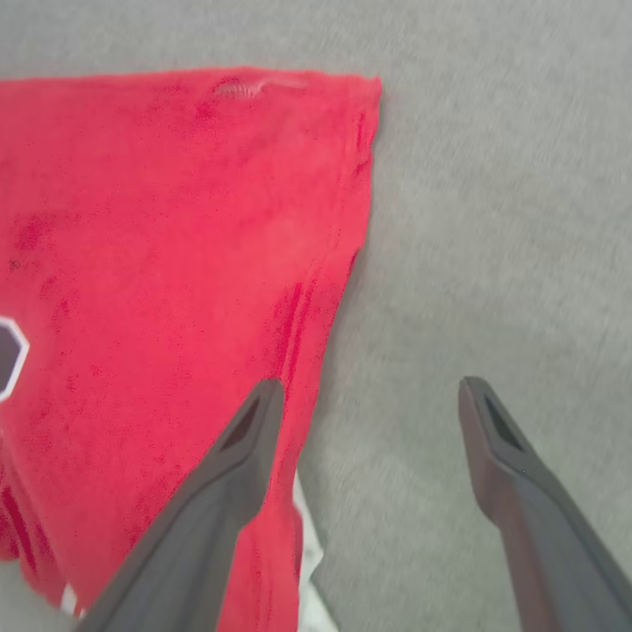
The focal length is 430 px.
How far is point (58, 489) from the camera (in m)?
0.199
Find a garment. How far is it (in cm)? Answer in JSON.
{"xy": [82, 238], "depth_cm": 21.7}
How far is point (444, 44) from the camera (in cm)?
23.2
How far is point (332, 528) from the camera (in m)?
0.199
